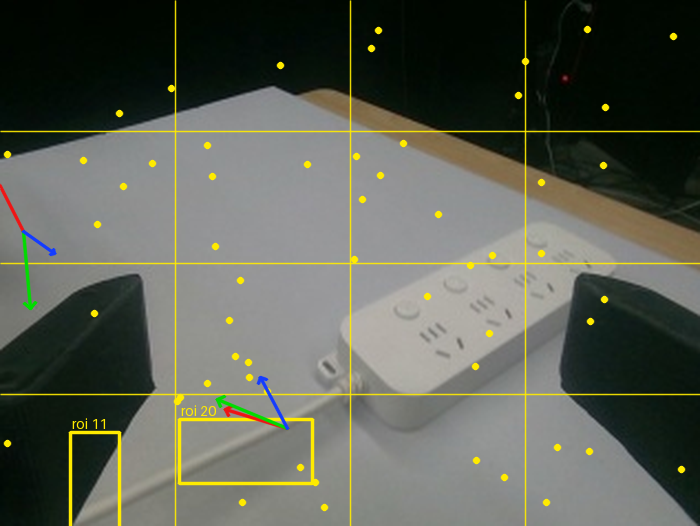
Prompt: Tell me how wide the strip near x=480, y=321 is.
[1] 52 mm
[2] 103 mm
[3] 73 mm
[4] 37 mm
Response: [3]

